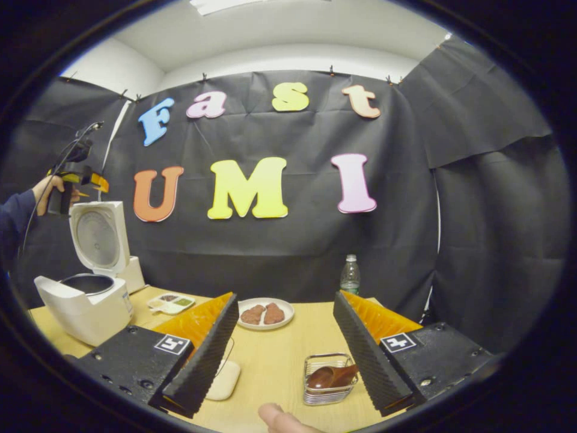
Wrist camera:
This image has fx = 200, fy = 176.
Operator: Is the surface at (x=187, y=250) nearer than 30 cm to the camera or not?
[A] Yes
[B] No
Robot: B
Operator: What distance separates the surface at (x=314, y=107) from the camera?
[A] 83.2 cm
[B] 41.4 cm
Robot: A
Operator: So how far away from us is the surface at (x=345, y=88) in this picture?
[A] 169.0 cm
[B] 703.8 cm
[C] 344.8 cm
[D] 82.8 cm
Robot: D
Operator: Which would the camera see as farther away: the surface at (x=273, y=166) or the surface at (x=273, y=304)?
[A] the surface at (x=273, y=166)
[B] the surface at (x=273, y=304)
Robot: A
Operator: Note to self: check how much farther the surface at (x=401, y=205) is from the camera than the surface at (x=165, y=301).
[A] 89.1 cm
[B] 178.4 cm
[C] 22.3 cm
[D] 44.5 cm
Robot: C
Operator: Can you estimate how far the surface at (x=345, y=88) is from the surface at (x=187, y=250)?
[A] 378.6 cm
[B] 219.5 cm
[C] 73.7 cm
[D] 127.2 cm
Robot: D
